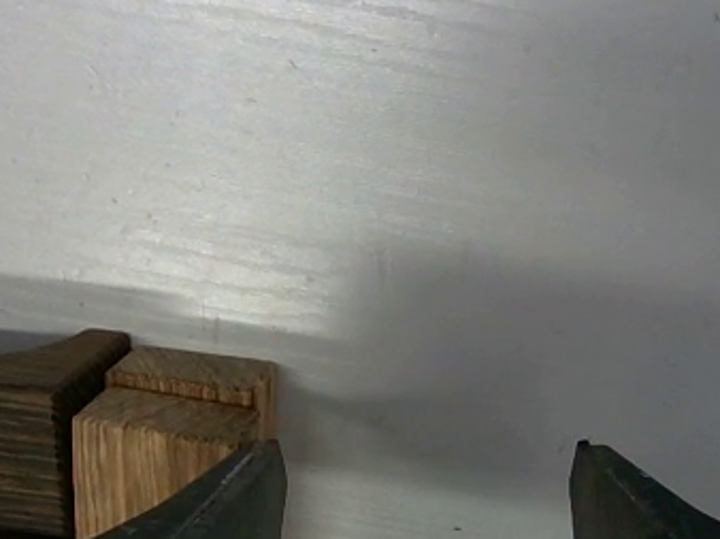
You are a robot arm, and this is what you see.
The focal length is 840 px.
Query: Of two statements, 'the tan block at (165, 429) is left of the centre' and 'the tan block at (165, 429) is right of the centre', which is true, the second or the first?
Result: the first
Query: Hooking the tan block at (165, 429) and towing it leftward across the picture would take it which way, away from the centre or toward the centre?
Result: away from the centre
